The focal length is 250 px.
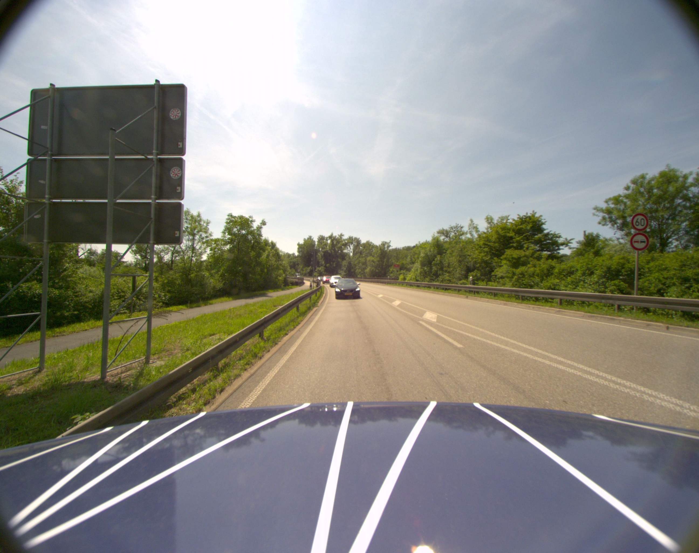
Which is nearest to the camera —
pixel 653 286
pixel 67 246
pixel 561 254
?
pixel 67 246

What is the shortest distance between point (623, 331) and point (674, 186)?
3185cm

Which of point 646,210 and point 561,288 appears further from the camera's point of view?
point 646,210

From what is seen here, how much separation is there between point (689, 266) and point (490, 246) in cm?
1227

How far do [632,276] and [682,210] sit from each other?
24.8 meters

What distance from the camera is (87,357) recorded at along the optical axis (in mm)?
5712

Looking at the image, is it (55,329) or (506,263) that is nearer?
(55,329)

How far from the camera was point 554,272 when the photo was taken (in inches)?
525

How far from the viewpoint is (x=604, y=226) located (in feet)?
105

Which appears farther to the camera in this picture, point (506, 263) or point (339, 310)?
point (506, 263)

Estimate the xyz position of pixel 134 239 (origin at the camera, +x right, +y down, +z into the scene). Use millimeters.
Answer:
(-3795, -702, 4302)

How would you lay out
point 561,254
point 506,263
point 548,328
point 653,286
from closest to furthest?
point 548,328 → point 653,286 → point 506,263 → point 561,254

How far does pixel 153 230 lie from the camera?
430 centimetres

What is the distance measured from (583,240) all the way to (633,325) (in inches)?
1425

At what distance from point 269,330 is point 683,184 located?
39401 millimetres

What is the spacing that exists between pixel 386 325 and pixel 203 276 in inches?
637

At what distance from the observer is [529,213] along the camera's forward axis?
62.2ft

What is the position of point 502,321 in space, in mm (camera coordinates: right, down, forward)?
(5141, 1443, 8325)

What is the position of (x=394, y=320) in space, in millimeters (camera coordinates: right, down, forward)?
(1626, 1545, 9164)

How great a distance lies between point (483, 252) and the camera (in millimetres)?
22434

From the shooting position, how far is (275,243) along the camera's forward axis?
28557mm

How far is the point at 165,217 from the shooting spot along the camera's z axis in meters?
4.29

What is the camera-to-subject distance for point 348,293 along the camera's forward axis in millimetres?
17110
